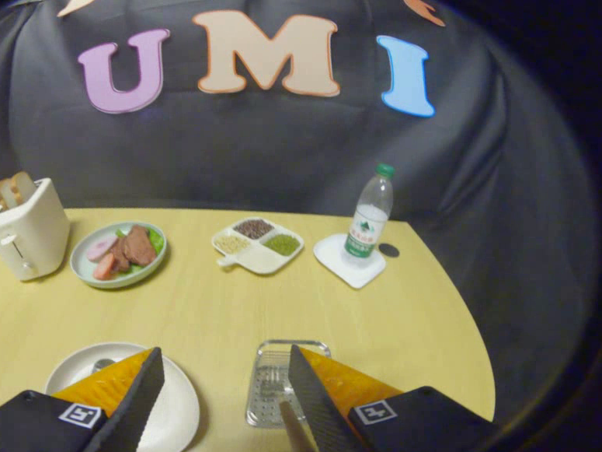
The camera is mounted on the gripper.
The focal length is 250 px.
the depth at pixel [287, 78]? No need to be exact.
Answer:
It's 51 centimeters away.
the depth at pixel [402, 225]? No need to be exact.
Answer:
It's 65 centimeters away.
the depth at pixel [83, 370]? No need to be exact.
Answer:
It's 18 centimeters away.
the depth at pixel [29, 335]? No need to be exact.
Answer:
It's 19 centimeters away.
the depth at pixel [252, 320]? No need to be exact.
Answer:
It's 35 centimeters away.
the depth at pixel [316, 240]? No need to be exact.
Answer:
It's 56 centimeters away.
